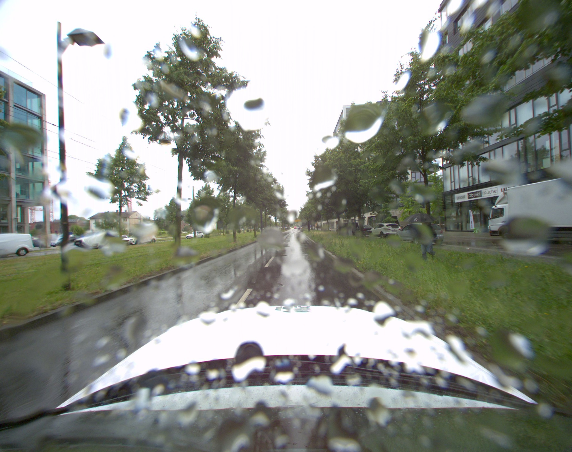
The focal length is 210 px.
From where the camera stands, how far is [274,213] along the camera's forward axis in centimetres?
5232

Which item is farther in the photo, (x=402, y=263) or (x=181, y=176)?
(x=181, y=176)

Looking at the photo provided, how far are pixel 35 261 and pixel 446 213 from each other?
126 feet

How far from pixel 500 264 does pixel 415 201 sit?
35682mm

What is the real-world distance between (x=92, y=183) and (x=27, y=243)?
8.62 metres

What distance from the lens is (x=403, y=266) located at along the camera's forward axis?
5782 millimetres

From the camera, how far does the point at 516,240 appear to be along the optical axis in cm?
1391

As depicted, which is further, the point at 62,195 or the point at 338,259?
the point at 338,259

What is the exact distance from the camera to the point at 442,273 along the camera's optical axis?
17.5 feet

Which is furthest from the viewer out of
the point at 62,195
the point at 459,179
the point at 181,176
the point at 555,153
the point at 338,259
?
the point at 459,179

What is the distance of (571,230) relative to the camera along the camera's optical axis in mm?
11438

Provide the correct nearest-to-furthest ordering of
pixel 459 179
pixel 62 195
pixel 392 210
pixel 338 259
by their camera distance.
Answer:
pixel 62 195
pixel 338 259
pixel 459 179
pixel 392 210

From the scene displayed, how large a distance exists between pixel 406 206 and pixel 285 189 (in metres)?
21.9

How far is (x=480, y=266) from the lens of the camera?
625cm

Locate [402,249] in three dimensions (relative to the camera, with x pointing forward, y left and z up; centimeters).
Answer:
(980, -513, -111)

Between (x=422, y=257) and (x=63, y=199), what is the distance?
35.2ft

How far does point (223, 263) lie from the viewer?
30.7ft

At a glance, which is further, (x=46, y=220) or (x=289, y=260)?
(x=46, y=220)

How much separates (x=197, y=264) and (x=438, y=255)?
930cm

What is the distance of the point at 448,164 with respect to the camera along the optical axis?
941cm

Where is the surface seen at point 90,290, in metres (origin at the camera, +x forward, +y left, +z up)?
(4.88, 4.54, -1.49)

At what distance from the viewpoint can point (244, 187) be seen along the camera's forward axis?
68.7 feet

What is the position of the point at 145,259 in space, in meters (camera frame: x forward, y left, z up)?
(10.93, 7.37, -1.76)
